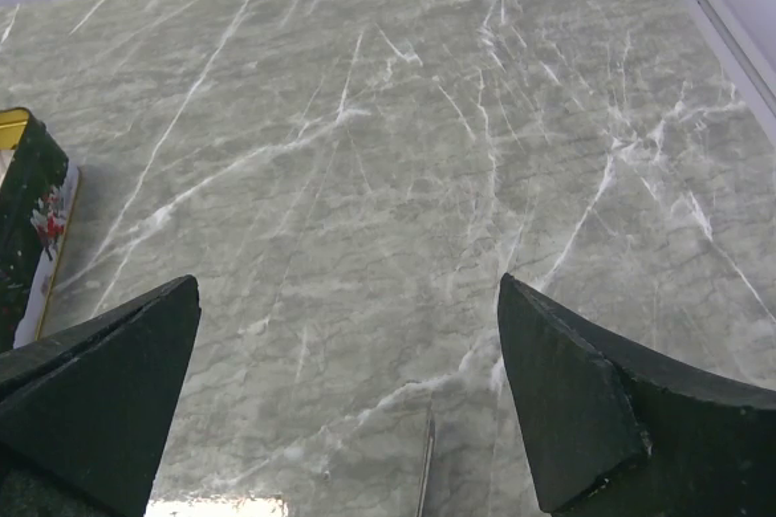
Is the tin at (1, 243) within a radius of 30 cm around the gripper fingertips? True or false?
True.
